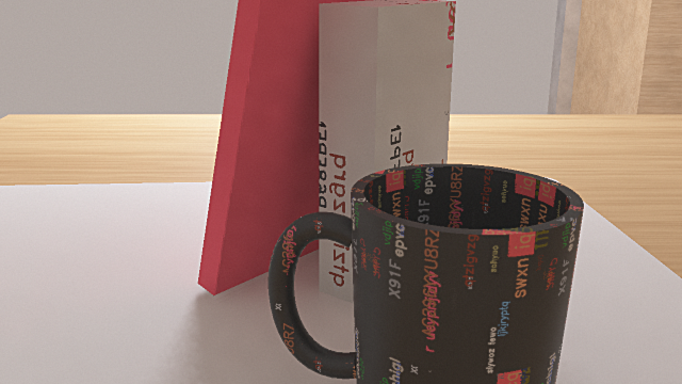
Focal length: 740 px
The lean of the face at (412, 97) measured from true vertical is 0°.
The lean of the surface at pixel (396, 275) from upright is 2°.
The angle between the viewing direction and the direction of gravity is 72°.
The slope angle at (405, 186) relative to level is 88°.
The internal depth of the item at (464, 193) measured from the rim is 0.093 metres.
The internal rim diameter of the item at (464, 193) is 0.069 metres.
